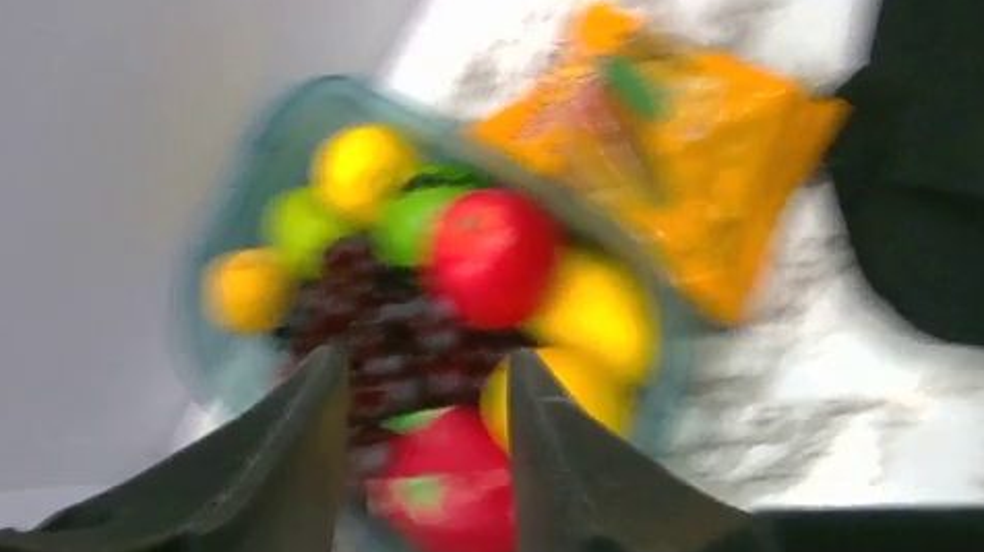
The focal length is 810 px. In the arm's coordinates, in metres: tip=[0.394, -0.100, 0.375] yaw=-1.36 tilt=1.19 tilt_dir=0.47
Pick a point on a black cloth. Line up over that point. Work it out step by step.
Black cloth: pixel (972, 162)
Going straight down, the gripper lands at: (808, 427)
Gap right in the picture ≈ 0.095 m
Gap up in the picture ≈ 0.124 m
Picture right, in the arm's axes = (cos(yaw), sin(yaw)) = (cos(-1.36), sin(-1.36)) = (0.209, -0.978)
Picture up, in the arm's axes = (-sin(yaw), cos(yaw)) = (0.978, 0.209)
Move = gap right × picture right + gap up × picture up = 0.095 × (0.209, -0.978) + 0.124 × (0.978, 0.209) = (0.141, -0.067) m
Target = tip + move = (0.394, -0.100) + (0.141, -0.067) = (0.535, -0.167) m
Distance to move = √(0.141² + (-0.067)²) = 0.156 m
Lined up to begin with (within 0.02 m)? 0.156 ≥ 0.02, so no
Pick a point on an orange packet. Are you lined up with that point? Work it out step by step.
Orange packet: pixel (691, 141)
Going straight down, the gripper lands at: (808, 427)
Gap right in the picture ≈ -0.030 m
Gap up in the picture ≈ 0.147 m
Picture right, in the arm's axes = (cos(yaw), sin(yaw)) = (cos(-1.36), sin(-1.36)) = (0.209, -0.978)
Picture up, in the arm's axes = (-sin(yaw), cos(yaw)) = (0.978, 0.209)
Move = gap right × picture right + gap up × picture up = -0.030 × (0.209, -0.978) + 0.147 × (0.978, 0.209) = (0.137, 0.060) m
Target = tip + move = (0.394, -0.100) + (0.137, 0.060) = (0.531, -0.040) m
Distance to move = √(0.137² + 0.060²) = 0.150 m
Lined up (within 0.02 m)? 0.150 ≥ 0.02, so no
